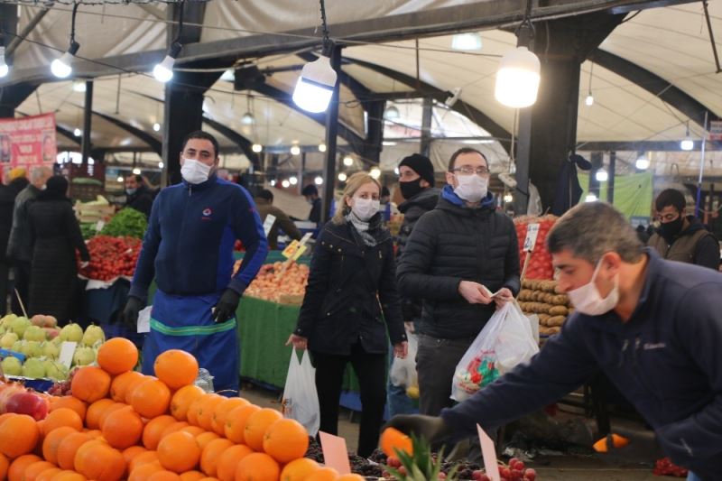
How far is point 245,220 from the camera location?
5105 millimetres

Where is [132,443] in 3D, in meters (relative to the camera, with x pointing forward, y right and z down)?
(3.12, -0.80, 0.71)

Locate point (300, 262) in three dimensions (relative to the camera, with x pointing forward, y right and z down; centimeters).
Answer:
(1073, -72, 26)

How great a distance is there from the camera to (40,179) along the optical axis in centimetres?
1002

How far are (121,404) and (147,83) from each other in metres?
21.9

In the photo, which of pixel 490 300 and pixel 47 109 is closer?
pixel 490 300

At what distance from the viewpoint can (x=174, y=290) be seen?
4.97 meters

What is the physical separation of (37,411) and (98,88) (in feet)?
78.3

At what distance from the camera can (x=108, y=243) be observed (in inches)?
420

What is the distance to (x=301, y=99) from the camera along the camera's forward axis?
7.27m

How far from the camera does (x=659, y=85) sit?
16.7 meters

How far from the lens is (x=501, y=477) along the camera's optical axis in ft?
11.5

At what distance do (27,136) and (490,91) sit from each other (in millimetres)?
9845

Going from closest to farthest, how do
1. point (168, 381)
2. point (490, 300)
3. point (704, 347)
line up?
point (704, 347) → point (168, 381) → point (490, 300)

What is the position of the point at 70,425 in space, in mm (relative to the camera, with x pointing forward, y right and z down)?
(3248, -1055, 673)

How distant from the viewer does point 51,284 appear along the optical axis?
969cm

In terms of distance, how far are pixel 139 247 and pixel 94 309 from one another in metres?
0.87

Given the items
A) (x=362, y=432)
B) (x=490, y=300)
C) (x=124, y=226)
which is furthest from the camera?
(x=124, y=226)

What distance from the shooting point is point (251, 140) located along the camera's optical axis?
1209 inches

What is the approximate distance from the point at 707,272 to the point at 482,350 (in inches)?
92.4

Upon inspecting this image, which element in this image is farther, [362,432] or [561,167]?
[561,167]

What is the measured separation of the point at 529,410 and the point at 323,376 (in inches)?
107

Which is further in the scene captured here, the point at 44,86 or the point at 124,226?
the point at 44,86
